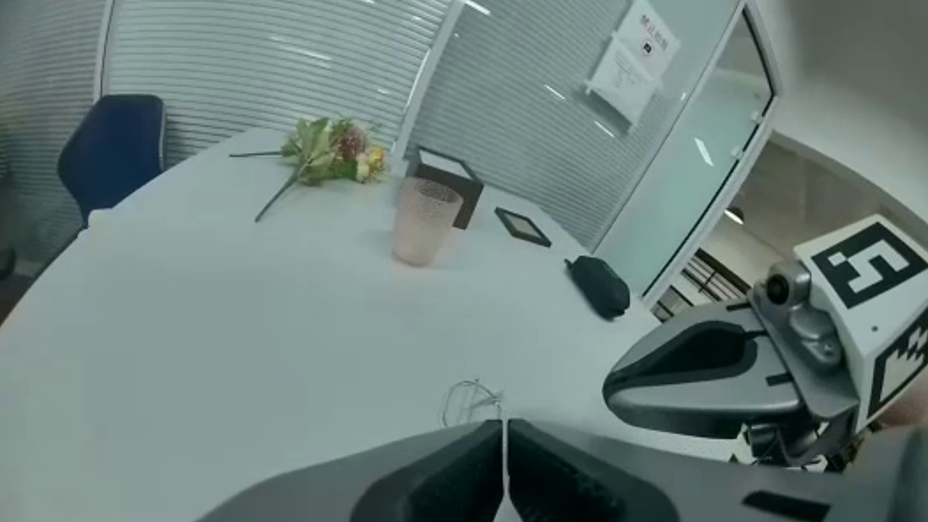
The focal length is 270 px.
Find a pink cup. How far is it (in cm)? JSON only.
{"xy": [427, 205], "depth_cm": 28.5}
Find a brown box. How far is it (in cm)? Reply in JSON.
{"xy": [424, 164], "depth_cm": 41.0}
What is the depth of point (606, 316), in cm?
47.0
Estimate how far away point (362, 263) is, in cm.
29.4
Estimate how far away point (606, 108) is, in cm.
91.5
